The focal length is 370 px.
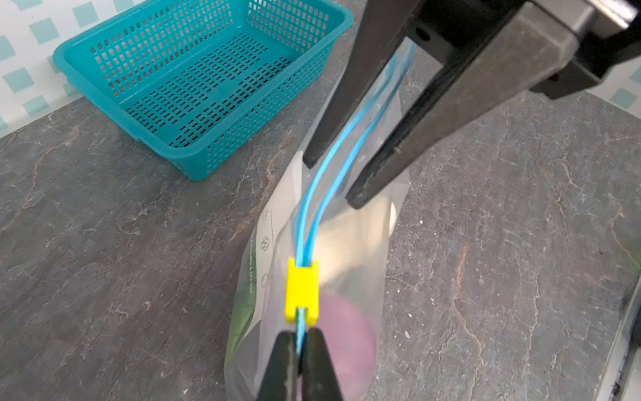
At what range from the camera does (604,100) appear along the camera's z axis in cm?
63.3

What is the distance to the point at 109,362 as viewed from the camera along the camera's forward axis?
0.37 m

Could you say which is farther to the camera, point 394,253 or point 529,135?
point 529,135

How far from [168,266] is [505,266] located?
393 mm

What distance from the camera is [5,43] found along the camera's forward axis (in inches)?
17.64

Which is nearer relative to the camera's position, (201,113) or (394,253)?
(394,253)

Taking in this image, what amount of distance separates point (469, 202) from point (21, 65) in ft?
2.14

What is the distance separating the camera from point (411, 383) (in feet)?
1.29

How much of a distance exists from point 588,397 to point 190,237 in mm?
437

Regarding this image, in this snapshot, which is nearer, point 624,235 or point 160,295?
point 160,295

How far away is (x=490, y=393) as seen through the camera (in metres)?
0.40

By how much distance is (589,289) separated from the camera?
18.13 inches

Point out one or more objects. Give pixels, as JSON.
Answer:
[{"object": "floppy-looking zipper", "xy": [305, 249]}]

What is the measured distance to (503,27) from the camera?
10.8cm

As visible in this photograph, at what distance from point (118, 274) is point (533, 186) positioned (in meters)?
0.54

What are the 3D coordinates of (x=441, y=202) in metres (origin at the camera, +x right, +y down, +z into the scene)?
(0.156, -0.001, 0.499)

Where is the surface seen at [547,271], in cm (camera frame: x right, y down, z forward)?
(26.4, 7.3, 46.5)

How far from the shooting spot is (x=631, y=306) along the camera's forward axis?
45.6cm
